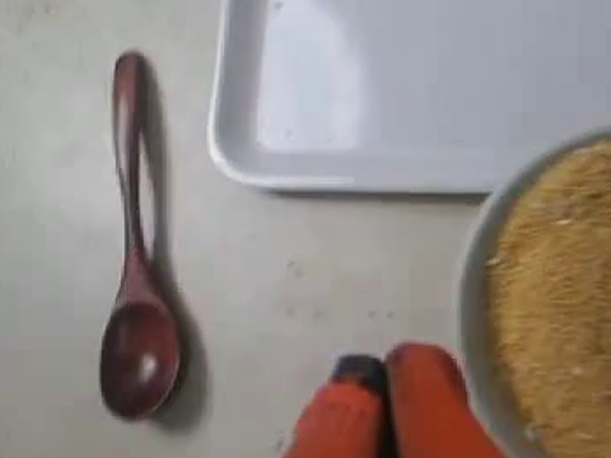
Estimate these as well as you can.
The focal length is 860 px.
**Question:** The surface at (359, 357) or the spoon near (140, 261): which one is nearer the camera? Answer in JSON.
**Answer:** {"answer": "surface at (359, 357)"}

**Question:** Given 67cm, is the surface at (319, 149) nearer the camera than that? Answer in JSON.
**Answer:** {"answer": true}

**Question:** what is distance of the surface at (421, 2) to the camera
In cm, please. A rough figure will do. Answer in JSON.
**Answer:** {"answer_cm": 36}

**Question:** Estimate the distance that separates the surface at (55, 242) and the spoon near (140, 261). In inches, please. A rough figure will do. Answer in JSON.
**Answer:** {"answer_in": 2}

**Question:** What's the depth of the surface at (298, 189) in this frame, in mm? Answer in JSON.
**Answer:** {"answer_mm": 367}

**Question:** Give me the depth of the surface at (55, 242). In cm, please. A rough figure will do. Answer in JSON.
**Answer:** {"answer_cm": 42}

